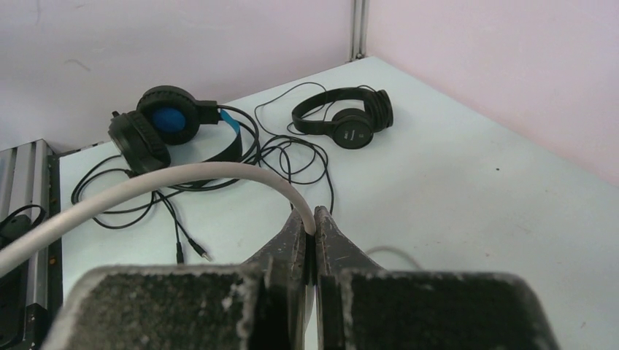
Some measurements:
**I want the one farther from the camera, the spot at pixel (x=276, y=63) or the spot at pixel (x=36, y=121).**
the spot at pixel (x=276, y=63)

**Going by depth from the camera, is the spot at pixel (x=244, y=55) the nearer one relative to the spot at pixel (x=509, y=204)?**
no

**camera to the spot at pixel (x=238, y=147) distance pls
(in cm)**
roughly 49.2 centimetres

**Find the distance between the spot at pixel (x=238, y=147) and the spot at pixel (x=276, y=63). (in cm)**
roughly 33.8 centimetres

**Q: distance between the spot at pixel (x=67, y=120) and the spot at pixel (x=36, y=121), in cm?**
roughly 4.5 centimetres

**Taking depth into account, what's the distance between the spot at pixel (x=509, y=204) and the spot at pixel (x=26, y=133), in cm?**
roughly 81.9 centimetres

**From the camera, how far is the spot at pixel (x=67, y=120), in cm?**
roughly 59.0 centimetres

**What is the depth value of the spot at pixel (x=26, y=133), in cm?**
roughly 57.1 centimetres

